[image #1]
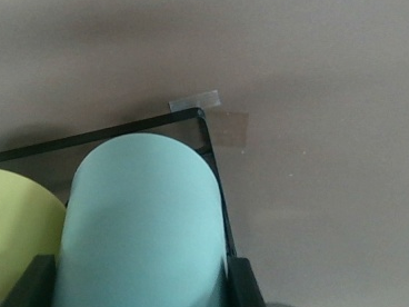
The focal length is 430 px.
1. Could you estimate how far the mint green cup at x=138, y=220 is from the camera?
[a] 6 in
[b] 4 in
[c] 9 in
[a]
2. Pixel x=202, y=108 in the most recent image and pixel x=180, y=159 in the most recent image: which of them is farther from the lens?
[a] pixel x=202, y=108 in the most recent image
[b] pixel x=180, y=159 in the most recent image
[a]
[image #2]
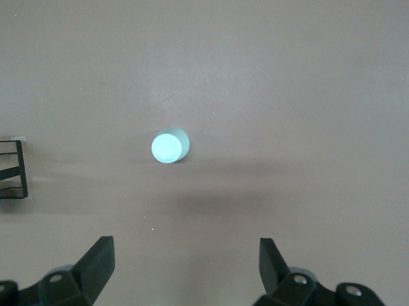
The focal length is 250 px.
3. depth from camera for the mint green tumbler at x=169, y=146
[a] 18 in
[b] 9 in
[a]
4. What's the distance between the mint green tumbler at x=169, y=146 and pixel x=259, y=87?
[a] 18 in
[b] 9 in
[b]
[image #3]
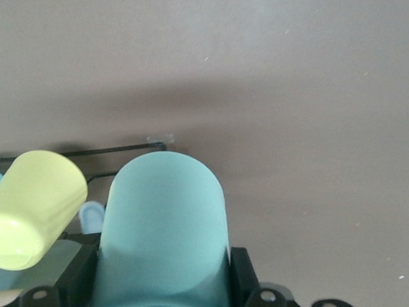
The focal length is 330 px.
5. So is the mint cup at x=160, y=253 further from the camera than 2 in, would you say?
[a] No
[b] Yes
[b]
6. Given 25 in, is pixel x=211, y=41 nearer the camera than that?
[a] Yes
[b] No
[a]
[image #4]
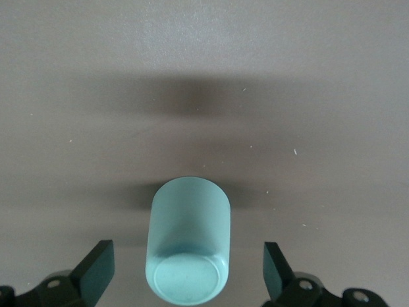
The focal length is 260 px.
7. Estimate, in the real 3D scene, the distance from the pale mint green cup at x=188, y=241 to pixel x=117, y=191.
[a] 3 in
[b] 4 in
[b]
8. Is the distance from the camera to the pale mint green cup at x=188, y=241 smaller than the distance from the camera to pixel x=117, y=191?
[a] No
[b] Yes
[b]
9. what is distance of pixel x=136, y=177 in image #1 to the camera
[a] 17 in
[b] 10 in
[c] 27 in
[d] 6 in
[d]
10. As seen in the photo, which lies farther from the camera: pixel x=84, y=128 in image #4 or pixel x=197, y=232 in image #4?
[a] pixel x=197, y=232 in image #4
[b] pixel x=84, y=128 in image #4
[b]
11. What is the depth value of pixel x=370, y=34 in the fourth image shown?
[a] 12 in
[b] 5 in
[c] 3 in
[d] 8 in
[d]
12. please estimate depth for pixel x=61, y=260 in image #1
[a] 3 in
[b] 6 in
[b]
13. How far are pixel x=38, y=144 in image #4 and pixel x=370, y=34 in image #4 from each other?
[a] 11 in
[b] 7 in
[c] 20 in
[a]
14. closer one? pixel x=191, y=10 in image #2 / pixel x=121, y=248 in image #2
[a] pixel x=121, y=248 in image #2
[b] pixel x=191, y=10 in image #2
[b]
